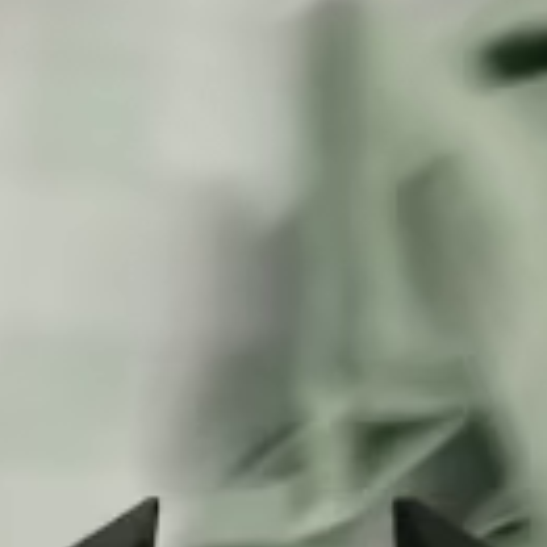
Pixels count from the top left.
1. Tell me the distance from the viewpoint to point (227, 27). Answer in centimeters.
30.6
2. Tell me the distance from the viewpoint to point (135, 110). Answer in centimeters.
29.9
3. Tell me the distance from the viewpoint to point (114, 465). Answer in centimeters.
29.5
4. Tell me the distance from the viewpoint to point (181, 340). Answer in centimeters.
29.9
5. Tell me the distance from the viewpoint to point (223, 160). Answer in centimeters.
30.4
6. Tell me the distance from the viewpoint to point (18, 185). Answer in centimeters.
29.2
